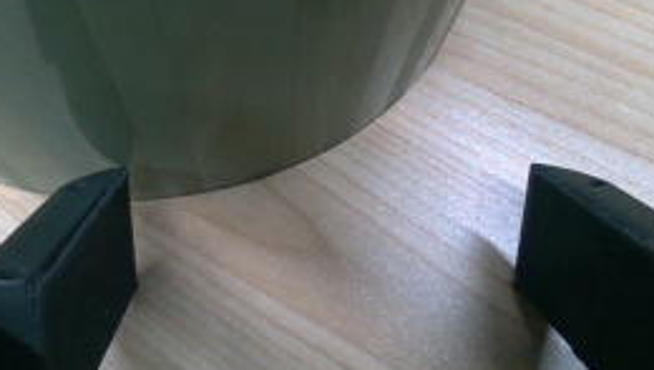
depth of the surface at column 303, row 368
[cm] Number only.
9.9

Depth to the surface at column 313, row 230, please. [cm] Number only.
11.1

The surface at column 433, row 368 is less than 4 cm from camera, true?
no

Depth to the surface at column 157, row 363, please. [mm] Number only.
97

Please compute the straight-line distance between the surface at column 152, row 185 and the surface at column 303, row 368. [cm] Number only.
4.5

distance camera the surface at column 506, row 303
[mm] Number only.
108

